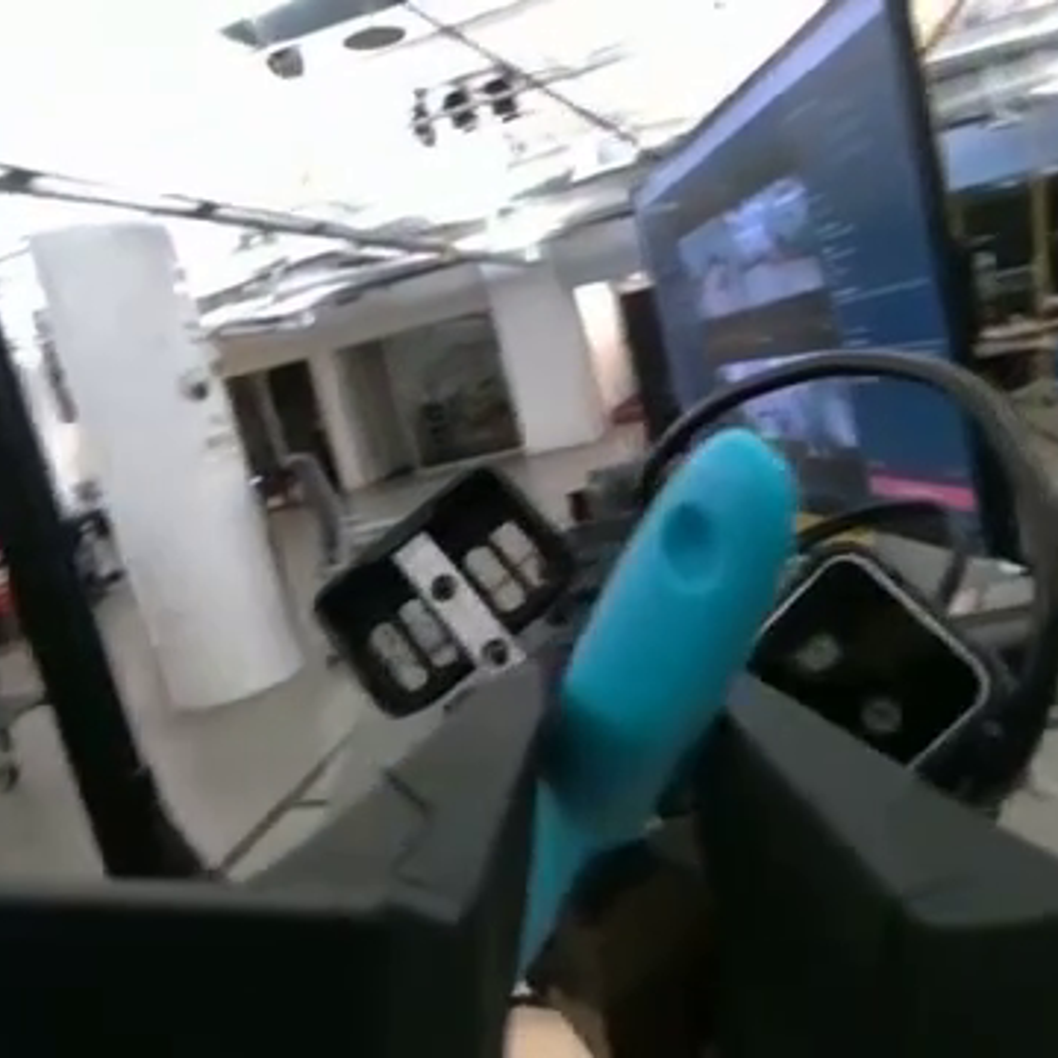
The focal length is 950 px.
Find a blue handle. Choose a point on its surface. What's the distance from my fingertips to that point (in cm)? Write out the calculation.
Where the fingertips would meet: at (619, 694), depth ~ 10.9 cm
Blue handle: at (659, 636), depth ~ 8.6 cm
Forward = object depth - fingertip depth = 8.6 - 10.9 = -2.3 cm
Right of the fingertips ~ 0.1 cm
Down from the fingertips ~ -0.9 cm
Straight-line distance = sqrt(forward**2 + right**2 + down**2) = sqrt((-2.3)**2 + 0.1**2 + (-0.9)**2) = 2.5 cm
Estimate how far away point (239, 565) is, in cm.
442.7
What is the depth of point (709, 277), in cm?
108.0
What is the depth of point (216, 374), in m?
4.493
